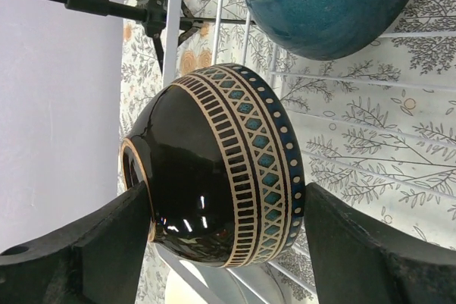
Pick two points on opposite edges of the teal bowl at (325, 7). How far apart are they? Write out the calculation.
Actual span ≈ 9.2 cm
Opposite edges: (251, 12), (400, 12)
Apparent span = 400 - 251 = 149 px
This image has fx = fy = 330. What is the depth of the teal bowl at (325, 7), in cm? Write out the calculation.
Depth = focal length × actual span / apparent span = 330 × 9.2 / 149 = 20.4 cm
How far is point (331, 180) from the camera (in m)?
0.273
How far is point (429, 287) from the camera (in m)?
0.055
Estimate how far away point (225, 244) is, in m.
0.141
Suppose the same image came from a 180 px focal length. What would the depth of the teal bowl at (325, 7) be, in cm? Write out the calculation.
Depth = focal length × actual span / apparent span = 180 × 9.2 / 149 = 11.1 cm
